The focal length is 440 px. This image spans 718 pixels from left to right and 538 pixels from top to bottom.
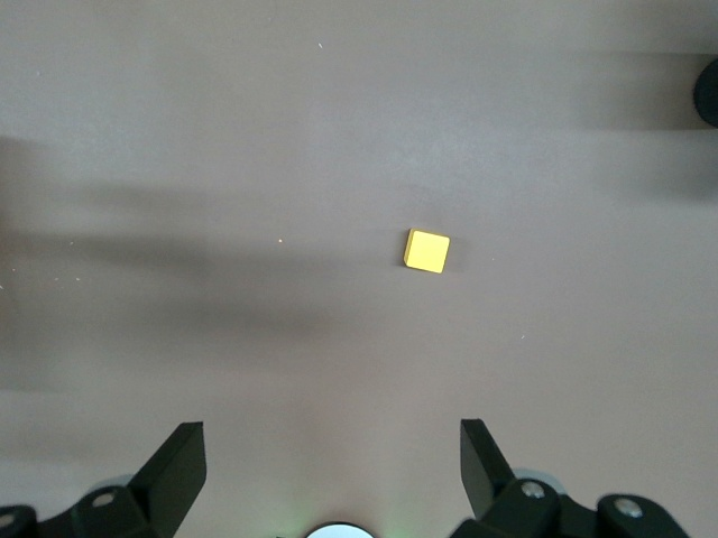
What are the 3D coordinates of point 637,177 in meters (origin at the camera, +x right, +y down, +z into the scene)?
(0.390, -0.132, 0.607)

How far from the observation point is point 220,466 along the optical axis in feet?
2.318

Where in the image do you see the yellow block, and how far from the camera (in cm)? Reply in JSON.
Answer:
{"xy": [425, 251], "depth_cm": 58.9}

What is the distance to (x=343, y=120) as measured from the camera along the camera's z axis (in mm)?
604

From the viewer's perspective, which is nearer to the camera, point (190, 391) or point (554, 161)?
point (554, 161)

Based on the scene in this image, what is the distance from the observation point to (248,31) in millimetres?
585

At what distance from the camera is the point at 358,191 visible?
621 millimetres

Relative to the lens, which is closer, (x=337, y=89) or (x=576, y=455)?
(x=337, y=89)

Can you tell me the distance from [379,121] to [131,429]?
2.036ft

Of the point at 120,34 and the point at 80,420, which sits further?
the point at 80,420

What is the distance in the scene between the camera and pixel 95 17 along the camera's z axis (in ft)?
1.921

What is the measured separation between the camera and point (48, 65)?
598mm

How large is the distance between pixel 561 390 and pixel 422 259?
312 mm

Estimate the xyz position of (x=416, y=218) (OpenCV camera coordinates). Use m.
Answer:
(0.079, -0.076, 0.626)

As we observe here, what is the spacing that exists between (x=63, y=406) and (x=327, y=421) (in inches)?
16.82

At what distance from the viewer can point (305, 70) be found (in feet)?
1.946

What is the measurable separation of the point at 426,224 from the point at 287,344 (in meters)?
0.277

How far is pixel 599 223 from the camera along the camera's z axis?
620mm
